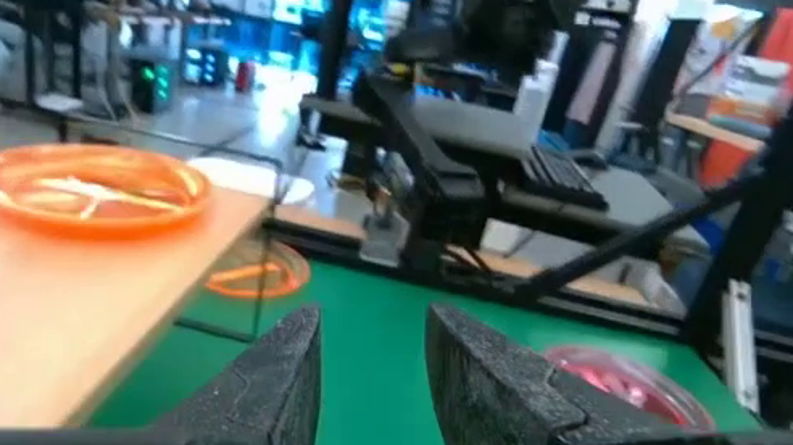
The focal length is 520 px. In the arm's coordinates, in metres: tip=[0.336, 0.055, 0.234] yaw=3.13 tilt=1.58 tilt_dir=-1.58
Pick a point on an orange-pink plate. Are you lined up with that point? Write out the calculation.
Orange-pink plate: pixel (92, 189)
Spot straight below the gripper: below the image
Error right in the image ≈ -0.174 m
Error up in the image ≈ 0.267 m
Image right, in the arm's axes = (cos(yaw), sin(yaw)) = (cos(3.13), sin(3.13)) = (-1.000, 0.012)
Image up, in the arm's axes = (-sin(yaw), cos(yaw)) = (-0.012, -1.000)
Move = error right * image right + error up * image up = -0.174 * (-1.000, 0.012) + 0.267 * (-0.012, -1.000) = (0.171, -0.269) m
New position = tip + move = (0.336, 0.055) + (0.171, -0.269) = (0.507, -0.214) m
Length of the move = sqrt(0.171^2 + (-0.269)^2) = 0.319 m
Lined up (within 0.02 m)? 0.319 >= 0.02, so no
